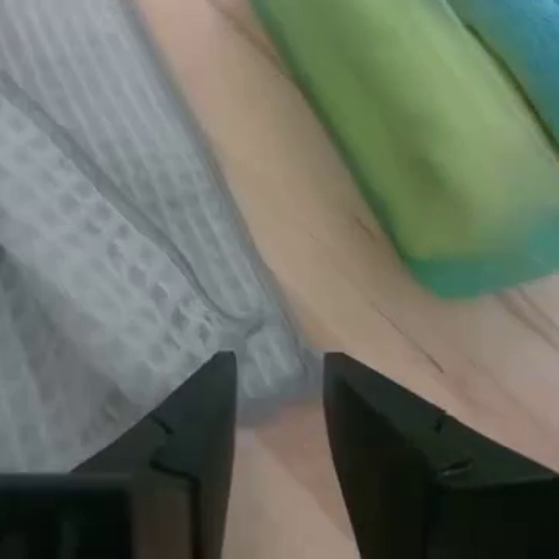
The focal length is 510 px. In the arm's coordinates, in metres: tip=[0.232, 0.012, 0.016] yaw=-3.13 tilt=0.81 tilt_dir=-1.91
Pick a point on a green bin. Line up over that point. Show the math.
Green bin: pixel (434, 171)
Where the gripper would land: (237, 389)
Gap right in the picture: about 0.062 m
Gap up in the picture: about 0.070 m
Picture right, in the arm's axes = (cos(yaw), sin(yaw)) = (cos(-3.13), sin(-3.13)) = (-1.000, -0.012)
Picture up, in the arm's axes = (-sin(yaw), cos(yaw)) = (0.012, -1.000)
Move = gap right * picture right + gap up * picture up = 0.062 * (-1.000, -0.012) + 0.070 * (0.012, -1.000) = (-0.061, -0.071) m
Target = tip + move = (0.232, 0.012) + (-0.061, -0.071) = (0.171, -0.059) m
Length of the move = sqrt((-0.061)^2 + (-0.071)^2) = 0.094 m
Lined up before the move (within 0.02 m)? 0.094 >= 0.02, so no
